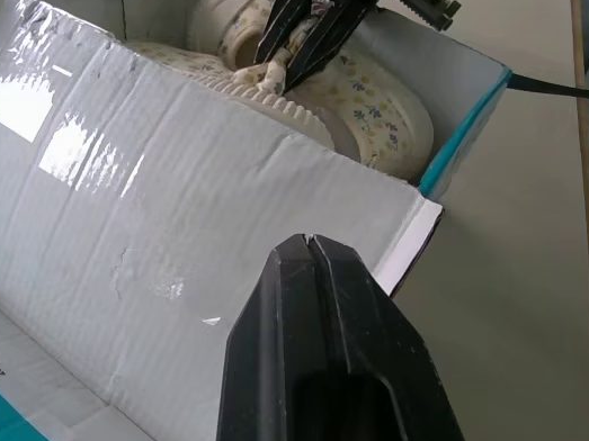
<question>Check which of the spot at pixel column 446, row 146 and the spot at pixel column 362, row 122 is farther from the camera.</question>
<answer>the spot at pixel column 362, row 122</answer>
<question>Check which of the spot at pixel column 190, row 412 and the spot at pixel column 363, row 66 is farther from the camera.</question>
<answer>the spot at pixel column 363, row 66</answer>
<question>Check which of the spot at pixel column 20, row 348 and the spot at pixel column 587, row 421 is farther from the camera.</question>
<answer>the spot at pixel column 587, row 421</answer>
<question>What is the direct line distance between the spot at pixel column 363, row 66 and the spot at pixel column 446, row 146 in cm?</question>
<answer>9.5 centimeters</answer>
